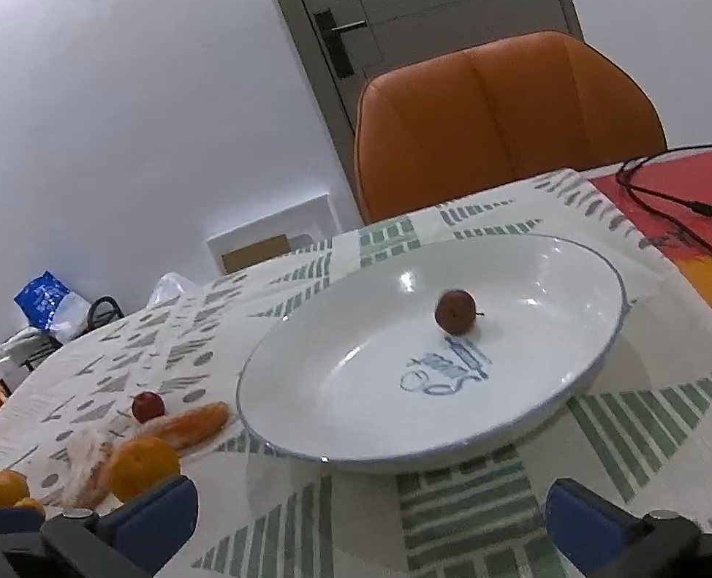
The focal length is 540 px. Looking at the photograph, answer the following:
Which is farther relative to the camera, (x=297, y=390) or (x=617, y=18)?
(x=617, y=18)

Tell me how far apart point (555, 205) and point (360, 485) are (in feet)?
1.023

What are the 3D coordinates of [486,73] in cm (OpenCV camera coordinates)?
(20.2, -34.5, 80.1)

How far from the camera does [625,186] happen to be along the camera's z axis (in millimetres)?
463

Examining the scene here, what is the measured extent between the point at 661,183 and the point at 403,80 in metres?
0.465

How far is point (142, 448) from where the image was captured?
0.897 ft

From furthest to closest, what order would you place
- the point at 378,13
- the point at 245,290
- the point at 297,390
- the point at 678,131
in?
the point at 378,13 > the point at 678,131 > the point at 245,290 > the point at 297,390

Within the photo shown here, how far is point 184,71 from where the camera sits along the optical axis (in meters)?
1.652

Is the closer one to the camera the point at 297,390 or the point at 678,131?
the point at 297,390

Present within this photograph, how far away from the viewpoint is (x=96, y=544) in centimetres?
7.2

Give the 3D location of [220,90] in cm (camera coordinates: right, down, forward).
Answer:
(-44.2, -65.9, 167.6)

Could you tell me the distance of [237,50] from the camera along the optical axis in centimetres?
162.2

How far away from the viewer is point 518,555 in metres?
0.173

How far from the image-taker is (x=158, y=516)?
10.6 centimetres

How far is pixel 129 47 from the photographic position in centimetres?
161.4

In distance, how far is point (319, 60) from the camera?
5.335 ft

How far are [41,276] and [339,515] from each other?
2064 mm

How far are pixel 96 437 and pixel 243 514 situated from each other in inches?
6.13

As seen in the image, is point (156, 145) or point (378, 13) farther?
point (156, 145)

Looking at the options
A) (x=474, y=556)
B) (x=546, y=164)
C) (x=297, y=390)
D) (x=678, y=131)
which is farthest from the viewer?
(x=678, y=131)

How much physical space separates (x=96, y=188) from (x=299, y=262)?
157.3cm

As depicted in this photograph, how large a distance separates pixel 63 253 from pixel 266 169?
885mm

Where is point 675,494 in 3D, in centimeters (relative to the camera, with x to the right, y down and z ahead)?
(11.9, 7.3, 16.7)
